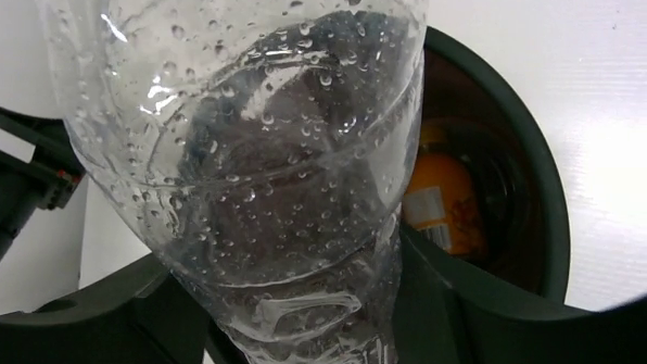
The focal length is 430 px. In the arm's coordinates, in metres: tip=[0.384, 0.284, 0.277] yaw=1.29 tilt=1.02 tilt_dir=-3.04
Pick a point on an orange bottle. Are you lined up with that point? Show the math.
Orange bottle: pixel (441, 204)
Going straight down, the gripper lands at: (444, 205)
Error right in the image ≈ -0.002 m
Error up in the image ≈ 0.000 m
Image right, in the arm's axes = (cos(yaw), sin(yaw)) = (cos(1.29), sin(1.29)) = (0.277, 0.961)
Image up, in the arm's axes = (-sin(yaw), cos(yaw)) = (-0.961, 0.277)
Move = error right * image right + error up * image up = -0.002 * (0.277, 0.961) + 0.000 * (-0.961, 0.277) = (-0.001, -0.002) m
New position = tip + move = (0.384, 0.284) + (-0.001, -0.002) = (0.383, 0.282) m
Distance to move = sqrt((-0.001)^2 + (-0.002)^2) = 0.002 m
Lined up (within 0.02 m)? 0.002 < 0.02, so yes
